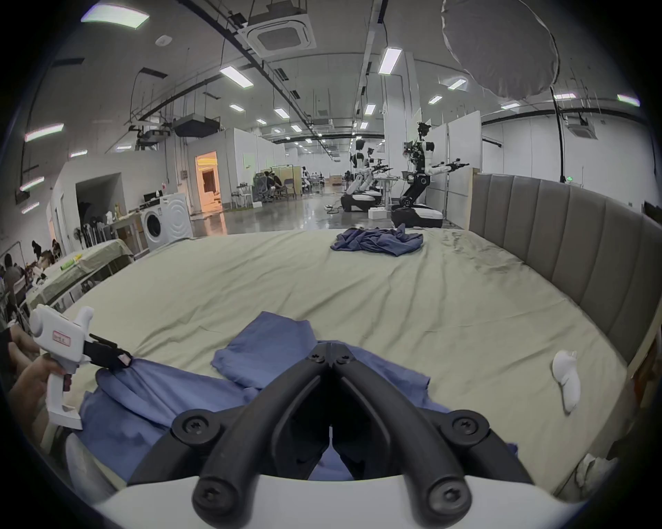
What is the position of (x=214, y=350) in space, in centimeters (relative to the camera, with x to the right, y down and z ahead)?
(-21.0, 15.4, 29.2)

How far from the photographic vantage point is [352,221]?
3325 millimetres

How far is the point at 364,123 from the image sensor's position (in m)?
6.127

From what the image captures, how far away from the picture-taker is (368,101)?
534.3cm

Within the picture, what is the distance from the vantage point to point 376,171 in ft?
12.786

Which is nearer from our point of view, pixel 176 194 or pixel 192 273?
pixel 192 273

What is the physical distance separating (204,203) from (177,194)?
5045mm

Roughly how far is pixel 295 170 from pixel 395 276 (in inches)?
274.48

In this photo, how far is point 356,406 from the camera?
0.068 m

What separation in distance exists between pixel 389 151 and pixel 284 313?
6298 millimetres

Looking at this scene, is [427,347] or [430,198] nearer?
[427,347]

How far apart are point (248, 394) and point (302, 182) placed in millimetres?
7249

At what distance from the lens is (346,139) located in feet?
20.602

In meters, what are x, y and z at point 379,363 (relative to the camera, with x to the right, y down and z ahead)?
(0.071, 0.144, 0.260)

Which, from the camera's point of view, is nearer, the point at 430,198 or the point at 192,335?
the point at 192,335

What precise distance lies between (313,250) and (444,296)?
48.4cm

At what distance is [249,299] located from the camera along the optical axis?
17.59 inches

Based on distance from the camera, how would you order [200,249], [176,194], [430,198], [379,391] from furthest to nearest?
[430,198], [176,194], [200,249], [379,391]

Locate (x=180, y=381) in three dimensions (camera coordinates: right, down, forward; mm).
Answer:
(-243, 188, 218)

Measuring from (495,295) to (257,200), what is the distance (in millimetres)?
7026

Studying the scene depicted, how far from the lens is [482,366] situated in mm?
232

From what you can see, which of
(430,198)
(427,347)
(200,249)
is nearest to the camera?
(427,347)

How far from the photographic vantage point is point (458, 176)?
245.3 cm
